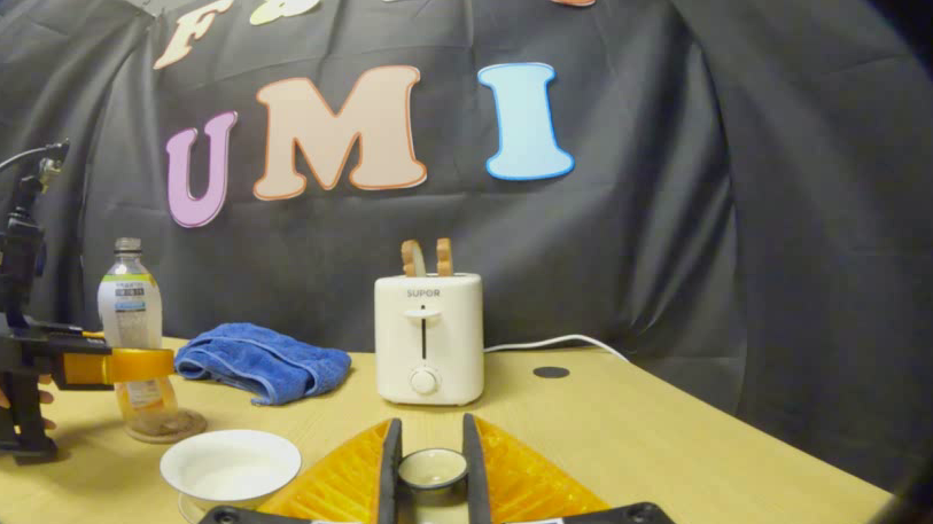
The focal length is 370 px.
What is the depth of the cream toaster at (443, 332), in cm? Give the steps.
True size: about 13.2 cm
Endpoints: (375, 334), (482, 331)
Size in the image = sqrt((482 - 375)^2 + (334 - 331)^2) = 107 px
Distance = focal length * true size / size in the image = 370 * 13.2 / 107 = 45.6 cm
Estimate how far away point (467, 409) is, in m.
0.424
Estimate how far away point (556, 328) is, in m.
0.718
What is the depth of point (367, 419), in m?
0.402
